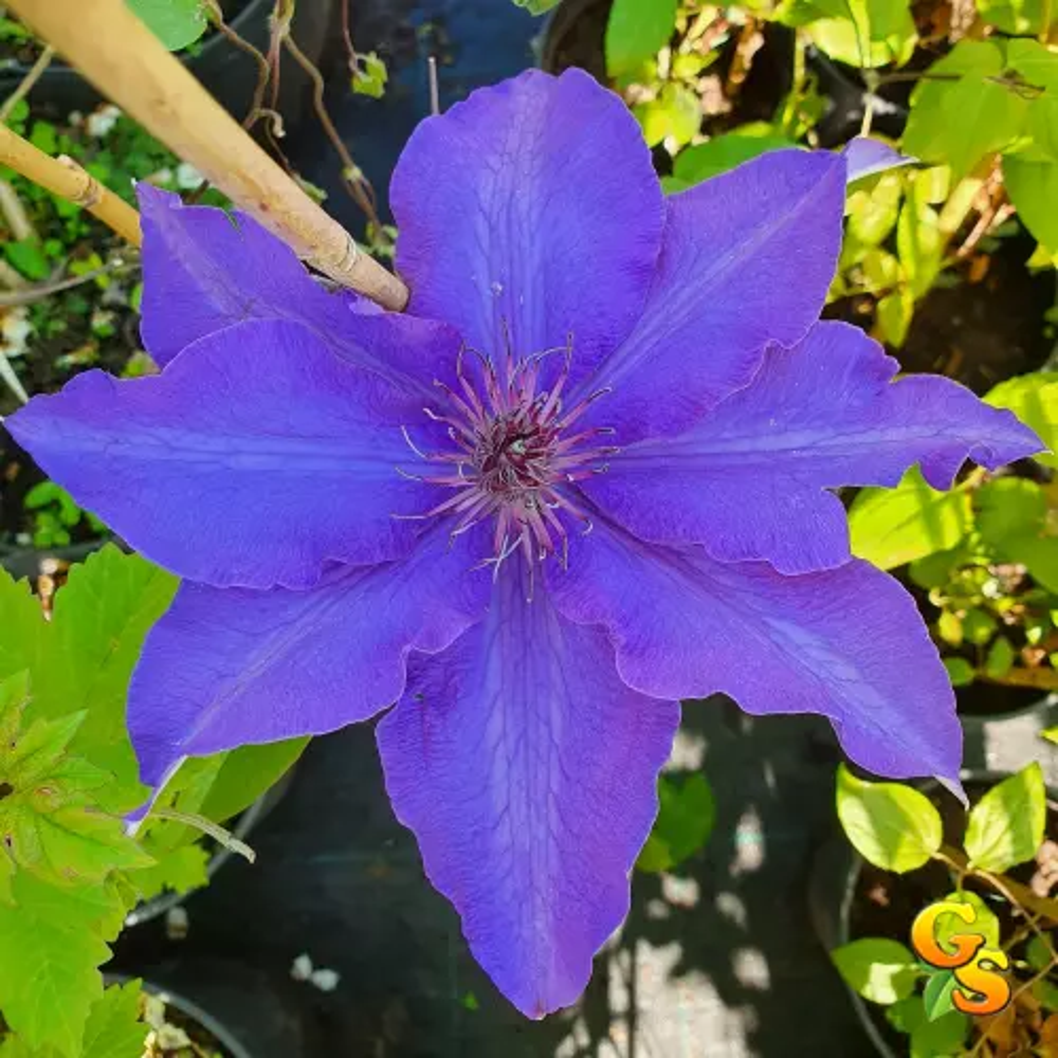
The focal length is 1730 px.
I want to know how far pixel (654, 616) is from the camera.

0.258 metres

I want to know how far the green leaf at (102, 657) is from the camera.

0.300 metres

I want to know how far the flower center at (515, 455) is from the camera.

0.262 metres

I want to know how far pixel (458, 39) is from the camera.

0.512 metres

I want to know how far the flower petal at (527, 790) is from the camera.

0.260 metres

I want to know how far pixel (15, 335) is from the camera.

0.462 metres

